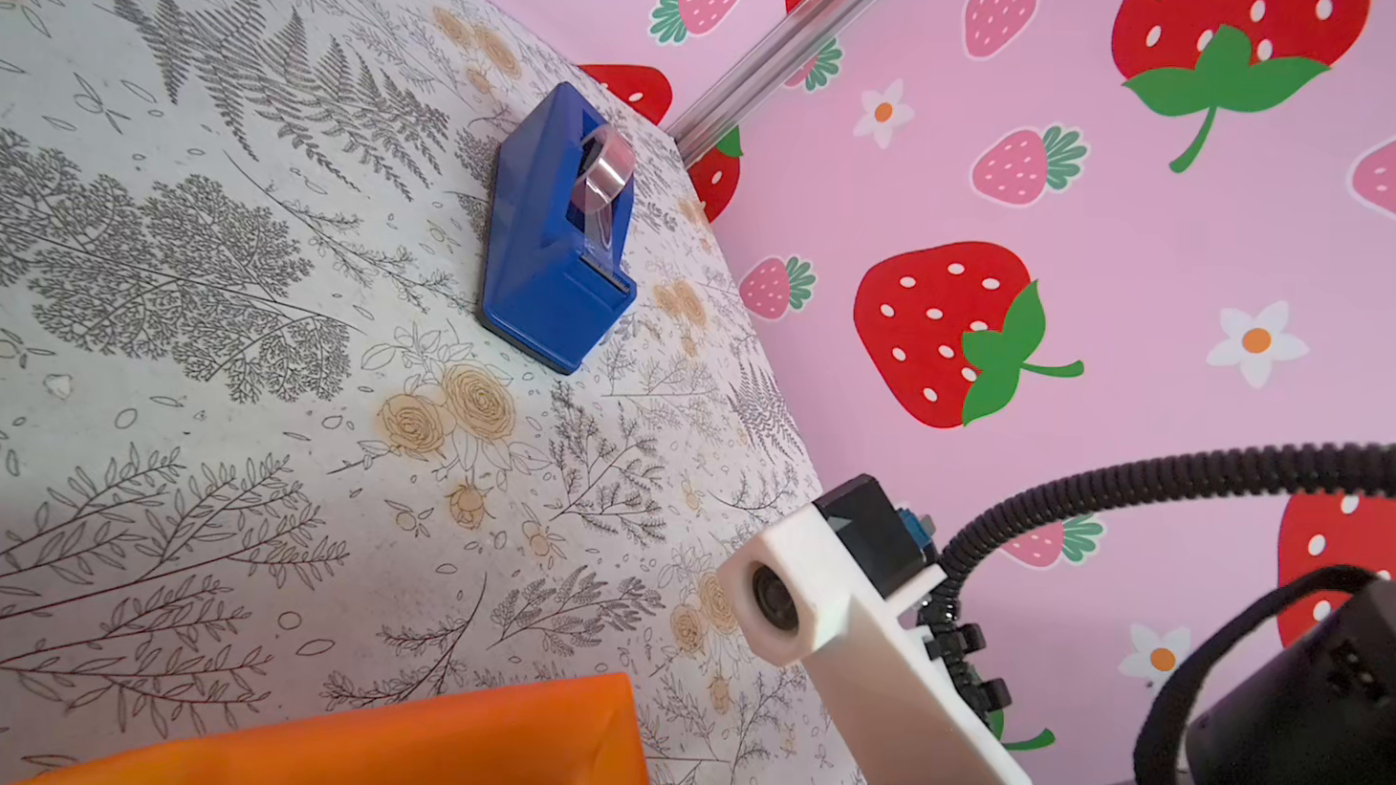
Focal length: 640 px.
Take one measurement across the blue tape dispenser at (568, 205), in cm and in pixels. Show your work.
Physical span ≈ 15.3 cm
Edges: (549, 365), (582, 98)
Span in pixels = √((582 - 549)² + (365 - 98)²) = 269 px
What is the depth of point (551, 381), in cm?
35.3
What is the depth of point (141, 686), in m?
0.166
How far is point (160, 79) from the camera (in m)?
0.242
